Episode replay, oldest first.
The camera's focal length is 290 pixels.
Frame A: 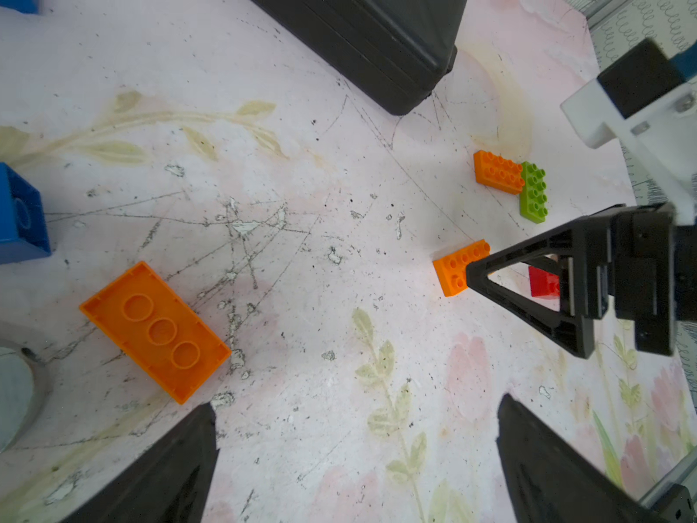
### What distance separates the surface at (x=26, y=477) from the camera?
13.2 centimetres

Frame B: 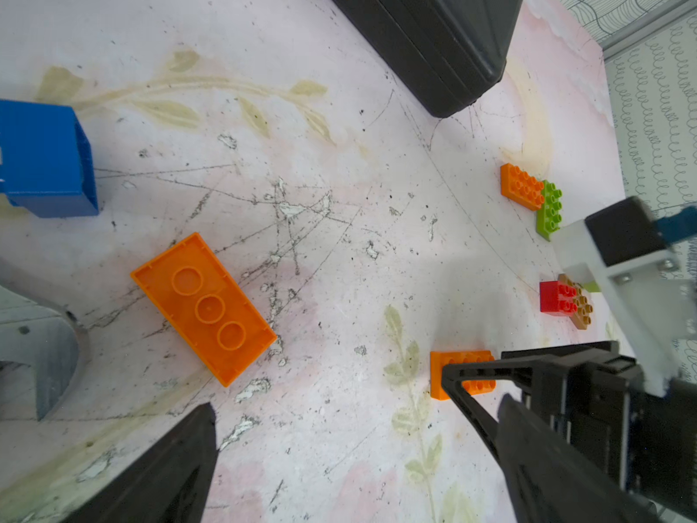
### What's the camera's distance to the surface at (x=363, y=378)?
19.4 centimetres

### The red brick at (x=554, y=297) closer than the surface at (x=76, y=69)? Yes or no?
no

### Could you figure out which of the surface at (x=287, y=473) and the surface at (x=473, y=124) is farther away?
the surface at (x=473, y=124)

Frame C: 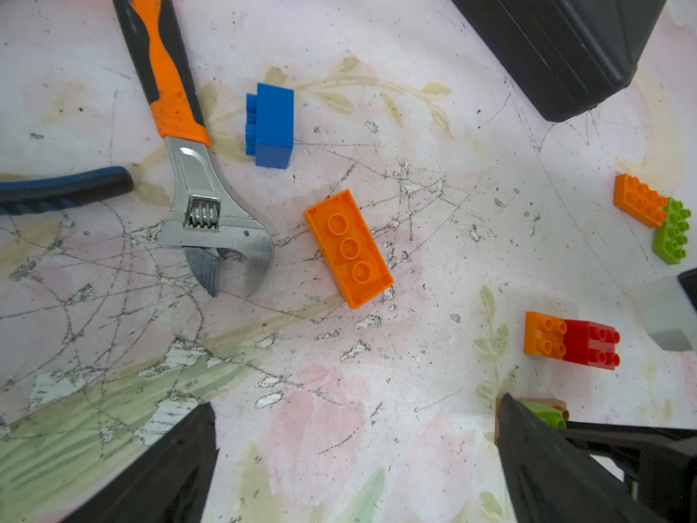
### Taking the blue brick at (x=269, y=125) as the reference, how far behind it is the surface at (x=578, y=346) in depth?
7.0 centimetres

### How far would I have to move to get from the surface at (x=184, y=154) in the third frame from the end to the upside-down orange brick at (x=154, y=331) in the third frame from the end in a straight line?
10.0 centimetres

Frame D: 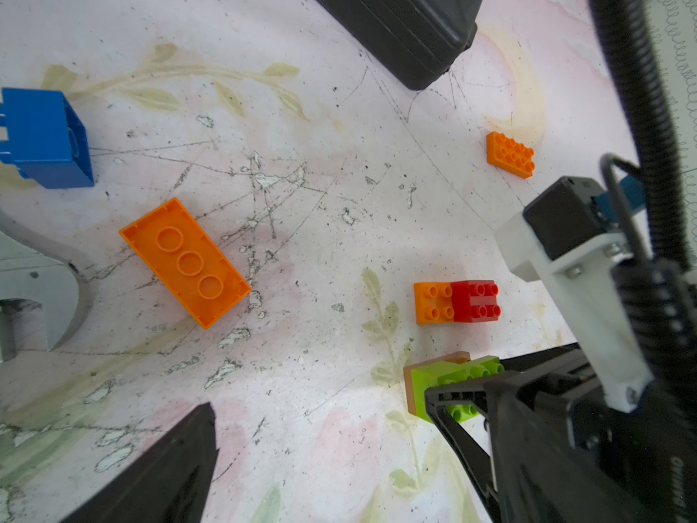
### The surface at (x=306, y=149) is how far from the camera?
21.8 centimetres

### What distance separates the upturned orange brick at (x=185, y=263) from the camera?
16.4 centimetres

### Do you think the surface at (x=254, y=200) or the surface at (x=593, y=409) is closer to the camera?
the surface at (x=593, y=409)

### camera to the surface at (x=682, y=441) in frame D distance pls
9.8 centimetres

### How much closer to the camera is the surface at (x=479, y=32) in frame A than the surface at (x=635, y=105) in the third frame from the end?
20.7 centimetres

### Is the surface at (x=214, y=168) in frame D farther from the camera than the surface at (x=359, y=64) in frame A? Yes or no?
no

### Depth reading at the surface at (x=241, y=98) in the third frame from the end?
17.6 centimetres

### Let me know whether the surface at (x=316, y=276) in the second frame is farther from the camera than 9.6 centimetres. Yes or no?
yes

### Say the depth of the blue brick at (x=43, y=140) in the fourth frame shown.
12.9 centimetres

